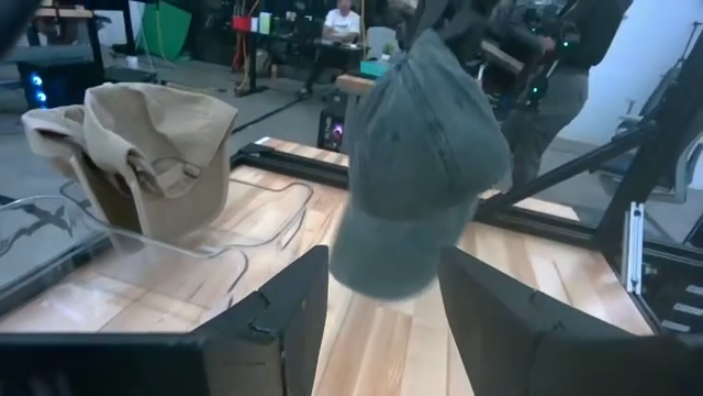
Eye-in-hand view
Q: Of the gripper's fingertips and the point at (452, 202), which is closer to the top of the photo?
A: the point at (452, 202)
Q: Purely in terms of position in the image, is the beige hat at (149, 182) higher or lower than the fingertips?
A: higher
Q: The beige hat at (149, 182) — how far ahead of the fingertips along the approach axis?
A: 11.7 inches
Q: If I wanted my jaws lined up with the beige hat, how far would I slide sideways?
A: 9.8 inches left
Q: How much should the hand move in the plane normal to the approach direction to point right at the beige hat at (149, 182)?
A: 9.8 inches left; 2.5 inches down
